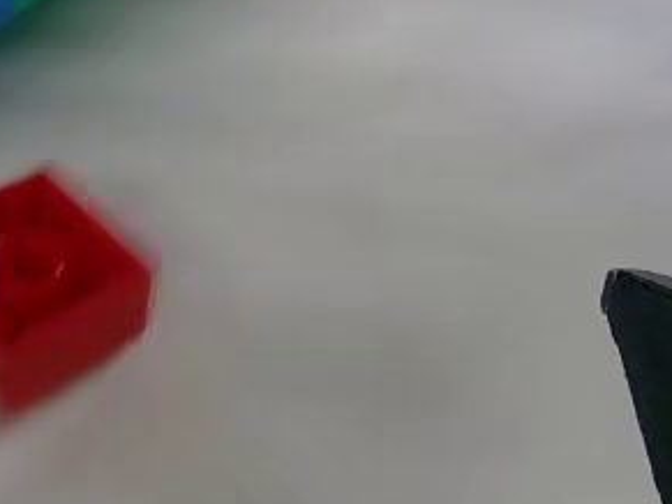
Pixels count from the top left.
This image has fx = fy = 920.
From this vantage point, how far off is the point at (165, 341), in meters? That's 0.168m.
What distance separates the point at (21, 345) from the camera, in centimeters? Estimated at 13.9cm.
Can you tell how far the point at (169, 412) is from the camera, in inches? Somewhere near 6.2in.
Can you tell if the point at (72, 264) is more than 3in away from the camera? Yep.
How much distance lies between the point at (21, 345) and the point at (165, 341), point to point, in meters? I get 0.034m.
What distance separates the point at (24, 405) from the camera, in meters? Around 0.150m.
